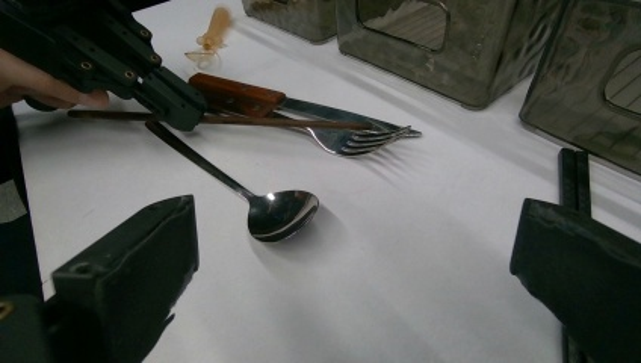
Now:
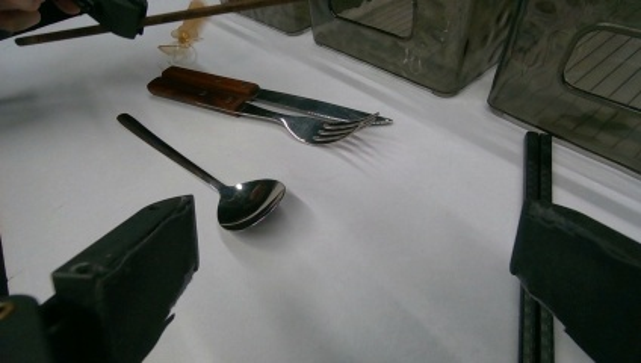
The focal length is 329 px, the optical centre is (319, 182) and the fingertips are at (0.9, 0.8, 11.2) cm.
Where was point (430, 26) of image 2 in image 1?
[462, 40]
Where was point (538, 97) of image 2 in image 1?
[573, 113]
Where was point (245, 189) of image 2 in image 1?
[276, 200]
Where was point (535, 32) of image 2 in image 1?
[573, 48]
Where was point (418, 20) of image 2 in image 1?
[449, 33]
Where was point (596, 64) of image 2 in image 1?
[631, 79]
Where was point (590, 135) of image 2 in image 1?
[628, 153]
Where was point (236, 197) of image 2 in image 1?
[267, 207]
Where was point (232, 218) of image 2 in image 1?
[263, 229]
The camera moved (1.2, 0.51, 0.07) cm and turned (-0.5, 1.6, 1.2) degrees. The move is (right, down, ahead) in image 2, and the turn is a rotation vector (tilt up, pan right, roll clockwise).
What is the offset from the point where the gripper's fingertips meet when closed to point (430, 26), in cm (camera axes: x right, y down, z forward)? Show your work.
In image 1: (462, 40)
Lens distortion: small
Corrected for the turn = (462, 40) rotated by (0.5, -1.6, -1.2) degrees = (449, 35)
Shift in x = 449 − 430 = 19 px
Pixels from centre = 449 − 319 = 130 px
Depth = (focal length × move right − pixels from centre × move ahead) ÷ shift = (329 × 1.2 − 130 × 0.07) ÷ 19 = (394.8 − 9.1) ÷ 19 = 385.7 ÷ 19 = 20.3 cm
Right of the camera = (x − centre x) × depth ÷ focal length = (430 − 319) × 20.3 ÷ 329 = 6.8 cm
Down from the camera = (y − centre y) × depth ÷ focal length = (26 − 182) × 20.3 ÷ 329 = -9.6 cm
Offset = (right, down, depth) − fingertips = (6.8, -9.6, 20.3) − (0.9, 0.8, 11.2) = (5.9, -10.4, 9.1) cm
Would the fingertips close on that exact spot? no
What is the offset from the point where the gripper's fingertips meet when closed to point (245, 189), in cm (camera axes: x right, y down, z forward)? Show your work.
In image 1: (276, 200)
Lens distortion: small
Corrected for the turn = (276, 200) rotated by (0.5, -1.6, -1.2) degrees = (267, 198)
Shift in x = 267 − 245 = 22 px
Pixels from centre = 267 − 319 = -52 px
Depth = (focal length × move right − pixels from centre × move ahead) ÷ shift = (329 × 1.2 − (-52) × 0.07) ÷ 22 = (394.8 − (-3.64)) ÷ 22 = 398.44 ÷ 22 = 18.1 cm
Right of the camera = (x − centre x) × depth ÷ focal length = (245 − 319) × 18.1 ÷ 329 = -4.1 cm
Down from the camera = (y − centre y) × depth ÷ focal length = (189 − 182) × 18.1 ÷ 329 = 0.4 cm
Offset = (right, down, depth) − fingertips = (-4.1, 0.4, 18.1) − (0.9, 0.8, 11.2) = (-5.0, -0.4, 6.9) cm
Would the fingertips close on that exact spot? no
